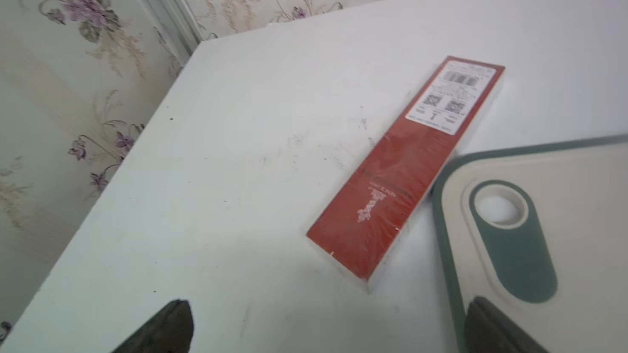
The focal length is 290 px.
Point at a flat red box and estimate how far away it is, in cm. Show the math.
Position in the image: (406, 167)
Endpoints: (380, 138), (436, 176)
Size in the image = √((436 - 380)² + (176 - 138)²) = 68 px
Physical size ≈ 5.1 cm
Depth = focal length × physical size / size in the image = 290 × 5.1 / 68 = 21.8 cm
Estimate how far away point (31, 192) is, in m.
0.280
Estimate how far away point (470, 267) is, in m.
0.157
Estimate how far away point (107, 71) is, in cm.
37.4
